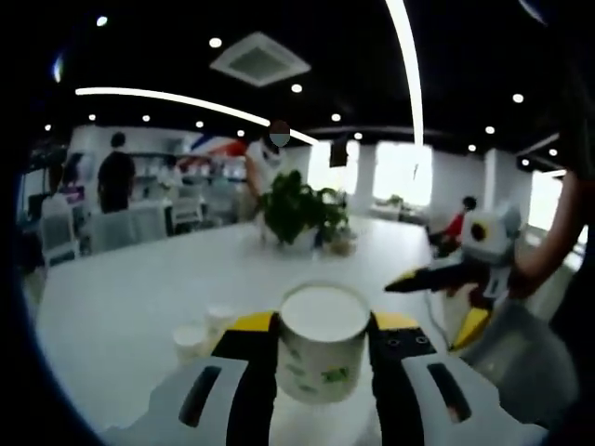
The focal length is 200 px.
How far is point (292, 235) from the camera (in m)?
0.767
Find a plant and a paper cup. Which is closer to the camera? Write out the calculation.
Plant: at (294, 208), depth: about 69.8 cm
Paper cup: at (325, 316), depth: about 10.2 cm
Comparison: 10.2 < 69.8
Closer to the camera: paper cup
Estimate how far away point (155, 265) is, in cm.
51.6
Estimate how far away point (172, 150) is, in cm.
362.9
